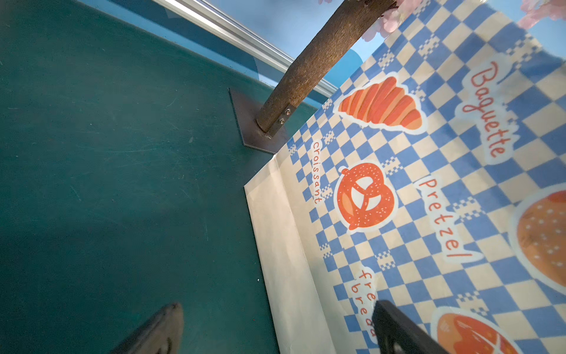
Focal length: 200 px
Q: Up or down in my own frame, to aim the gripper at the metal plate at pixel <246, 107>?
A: The gripper should go up.
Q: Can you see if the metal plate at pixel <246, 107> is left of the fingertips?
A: yes
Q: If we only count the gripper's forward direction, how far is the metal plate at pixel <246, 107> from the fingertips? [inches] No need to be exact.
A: Around 14 inches to go.
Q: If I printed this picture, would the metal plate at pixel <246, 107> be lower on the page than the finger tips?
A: No.
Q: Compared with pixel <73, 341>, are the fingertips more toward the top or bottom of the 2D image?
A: The fingertips are nearer the top of the 2D image than pixel <73, 341>.
